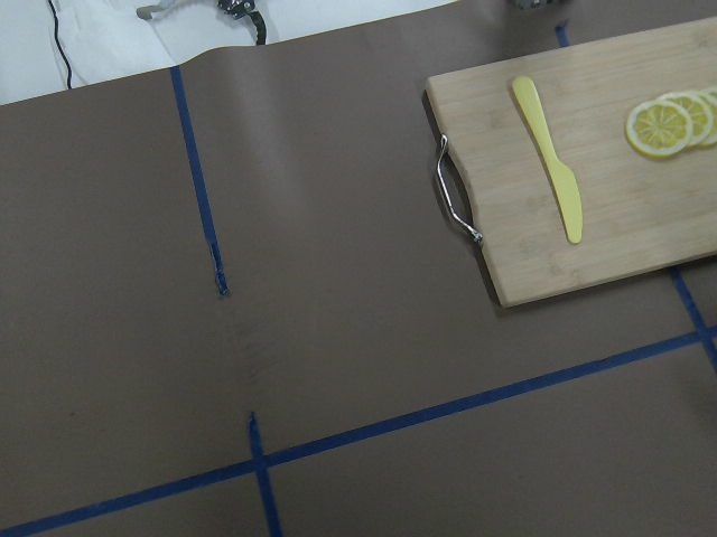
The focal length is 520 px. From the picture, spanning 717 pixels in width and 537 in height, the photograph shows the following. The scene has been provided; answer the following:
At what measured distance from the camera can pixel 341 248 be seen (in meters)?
0.481

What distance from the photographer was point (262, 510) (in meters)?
0.419

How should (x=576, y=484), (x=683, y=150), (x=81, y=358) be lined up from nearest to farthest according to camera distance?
(x=576, y=484) → (x=81, y=358) → (x=683, y=150)

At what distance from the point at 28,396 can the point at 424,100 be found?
0.455 metres

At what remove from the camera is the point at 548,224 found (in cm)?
47.4

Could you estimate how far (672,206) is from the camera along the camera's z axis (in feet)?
1.571

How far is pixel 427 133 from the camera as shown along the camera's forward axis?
516 millimetres

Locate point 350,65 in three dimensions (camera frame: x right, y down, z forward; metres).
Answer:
(-0.009, -0.213, 0.539)

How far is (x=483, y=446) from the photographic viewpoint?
43.3 cm

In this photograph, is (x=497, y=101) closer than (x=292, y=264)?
No

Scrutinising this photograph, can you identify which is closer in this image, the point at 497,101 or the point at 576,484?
the point at 576,484

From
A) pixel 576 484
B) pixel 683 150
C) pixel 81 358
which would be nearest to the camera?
pixel 576 484

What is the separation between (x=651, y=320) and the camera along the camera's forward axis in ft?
1.518

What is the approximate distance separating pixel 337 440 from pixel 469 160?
0.281m

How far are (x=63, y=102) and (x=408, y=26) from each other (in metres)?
0.364

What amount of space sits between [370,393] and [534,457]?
5.72 inches

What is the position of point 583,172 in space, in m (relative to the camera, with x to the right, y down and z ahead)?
(0.210, -0.093, 0.489)

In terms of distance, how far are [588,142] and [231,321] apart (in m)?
0.374

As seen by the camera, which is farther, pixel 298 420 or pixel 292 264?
pixel 292 264

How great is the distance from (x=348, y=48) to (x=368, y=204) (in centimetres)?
17.8

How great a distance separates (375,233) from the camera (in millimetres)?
486

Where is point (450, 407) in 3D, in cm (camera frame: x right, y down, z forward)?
(7.8, 11.6, 44.2)

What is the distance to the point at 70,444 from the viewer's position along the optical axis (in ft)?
1.418
